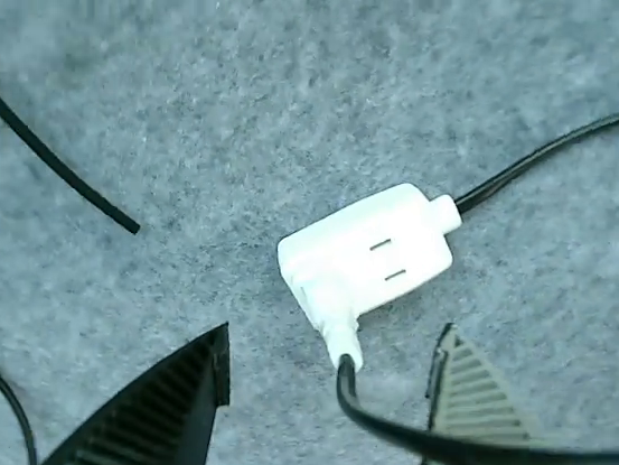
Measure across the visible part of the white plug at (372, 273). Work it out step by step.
Actual span ≈ 5.3 cm
Endpoints: (306, 312), (461, 222)
Span in pixels = √((461 - 306)² + (312 - 222)²) = 179 px
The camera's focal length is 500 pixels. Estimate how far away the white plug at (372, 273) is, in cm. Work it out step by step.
Depth = focal length · actual span / span in pixels = 500 · 5.3 / 179 = 14.8 cm
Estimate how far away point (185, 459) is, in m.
0.09
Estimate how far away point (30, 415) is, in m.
0.21
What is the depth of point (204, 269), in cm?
17.5
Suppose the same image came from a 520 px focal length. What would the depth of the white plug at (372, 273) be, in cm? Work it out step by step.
Depth = focal length · actual span / span in pixels = 520 · 5.3 / 179 = 15.4 cm
